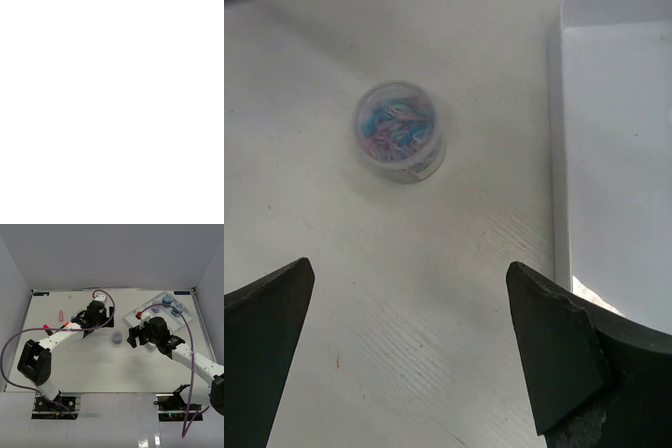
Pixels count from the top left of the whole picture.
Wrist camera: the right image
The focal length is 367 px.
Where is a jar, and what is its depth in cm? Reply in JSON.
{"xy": [398, 129], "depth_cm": 25.1}
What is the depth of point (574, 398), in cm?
8.5
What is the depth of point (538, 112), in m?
0.280
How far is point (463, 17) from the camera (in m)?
0.298
